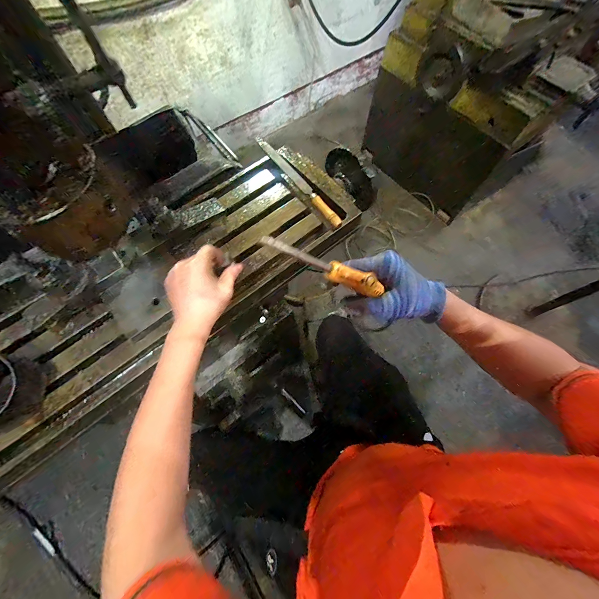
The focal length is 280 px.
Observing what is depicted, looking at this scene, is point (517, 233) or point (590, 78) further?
point (517, 233)

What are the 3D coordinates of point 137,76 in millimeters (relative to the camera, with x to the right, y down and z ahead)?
(-702, -965, 1194)

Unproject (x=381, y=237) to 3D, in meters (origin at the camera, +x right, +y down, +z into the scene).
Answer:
(0.447, -0.340, 1.504)

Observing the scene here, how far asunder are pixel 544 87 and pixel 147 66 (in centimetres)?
155.3

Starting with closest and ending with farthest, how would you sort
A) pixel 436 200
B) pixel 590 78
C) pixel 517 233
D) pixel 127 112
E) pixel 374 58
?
pixel 590 78 → pixel 127 112 → pixel 517 233 → pixel 436 200 → pixel 374 58

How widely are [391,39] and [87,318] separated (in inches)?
65.65

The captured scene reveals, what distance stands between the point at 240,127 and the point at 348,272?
1.811 metres

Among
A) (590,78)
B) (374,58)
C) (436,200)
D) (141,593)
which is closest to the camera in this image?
(141,593)

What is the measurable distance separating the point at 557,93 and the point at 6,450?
168.1 centimetres

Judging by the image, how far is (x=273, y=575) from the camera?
44.2 centimetres

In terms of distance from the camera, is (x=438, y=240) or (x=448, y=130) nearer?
(x=448, y=130)

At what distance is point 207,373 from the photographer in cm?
58.2

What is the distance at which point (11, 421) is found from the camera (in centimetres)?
37.7

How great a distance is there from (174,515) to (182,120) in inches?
26.84

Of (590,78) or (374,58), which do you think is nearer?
(590,78)

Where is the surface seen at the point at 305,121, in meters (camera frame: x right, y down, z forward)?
(0.038, -1.153, 1.791)

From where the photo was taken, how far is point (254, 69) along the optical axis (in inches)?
58.68

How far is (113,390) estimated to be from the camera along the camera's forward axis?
0.414m

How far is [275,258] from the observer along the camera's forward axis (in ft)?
1.632

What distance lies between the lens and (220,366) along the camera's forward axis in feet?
1.935

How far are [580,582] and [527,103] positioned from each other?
54.75 inches

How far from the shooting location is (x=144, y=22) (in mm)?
1091

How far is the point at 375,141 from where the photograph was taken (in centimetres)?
171.9
